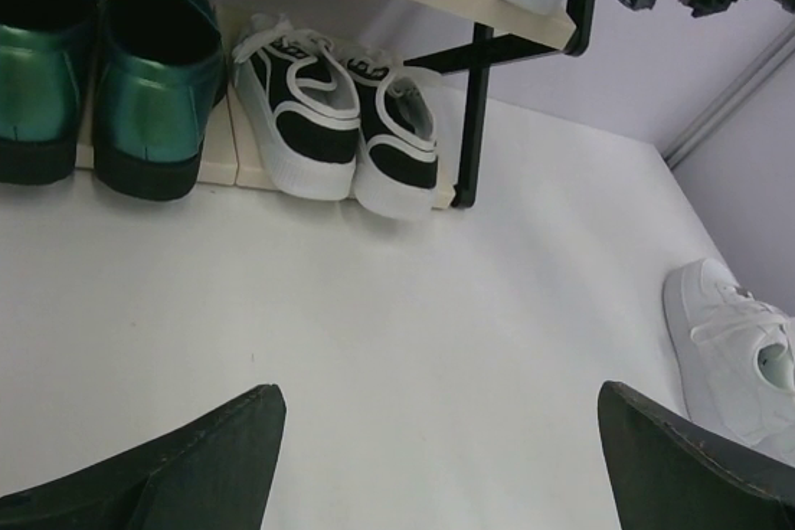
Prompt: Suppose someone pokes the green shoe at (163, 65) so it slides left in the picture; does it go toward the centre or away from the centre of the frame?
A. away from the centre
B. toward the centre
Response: A

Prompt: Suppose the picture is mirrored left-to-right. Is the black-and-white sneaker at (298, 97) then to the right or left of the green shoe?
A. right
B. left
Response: B

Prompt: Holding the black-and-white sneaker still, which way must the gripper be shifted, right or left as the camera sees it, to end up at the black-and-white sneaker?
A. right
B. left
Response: B

